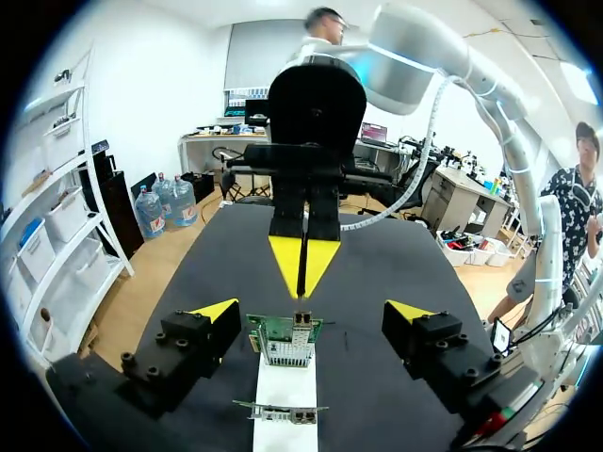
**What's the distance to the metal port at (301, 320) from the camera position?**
0.155 meters.

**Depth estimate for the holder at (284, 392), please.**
0.195 meters.

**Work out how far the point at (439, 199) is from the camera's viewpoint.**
1.654 meters.

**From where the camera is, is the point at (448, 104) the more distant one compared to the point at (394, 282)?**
Yes.

